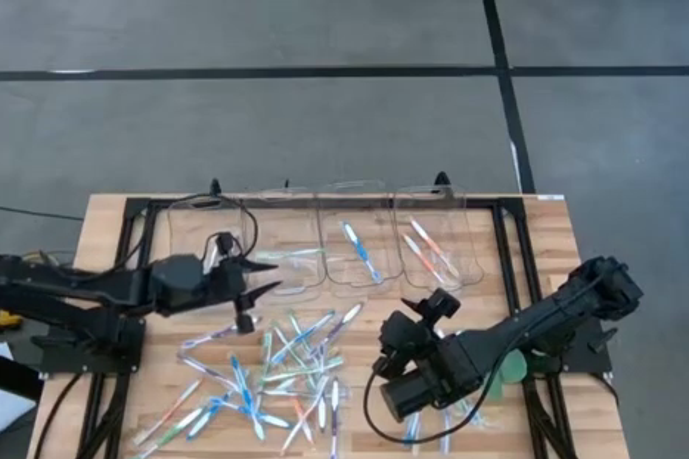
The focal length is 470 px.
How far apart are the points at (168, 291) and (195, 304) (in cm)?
7.7
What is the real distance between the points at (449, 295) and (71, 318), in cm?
66.9
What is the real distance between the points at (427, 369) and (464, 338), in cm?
7.5
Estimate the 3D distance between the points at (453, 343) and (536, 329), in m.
0.108
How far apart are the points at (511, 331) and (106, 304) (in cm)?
61.3
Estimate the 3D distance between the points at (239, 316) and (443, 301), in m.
0.341
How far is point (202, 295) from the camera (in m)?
0.789
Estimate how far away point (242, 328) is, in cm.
80.5
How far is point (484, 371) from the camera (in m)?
0.619
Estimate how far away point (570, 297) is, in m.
0.622
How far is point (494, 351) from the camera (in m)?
0.626
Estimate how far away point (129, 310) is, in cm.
75.4
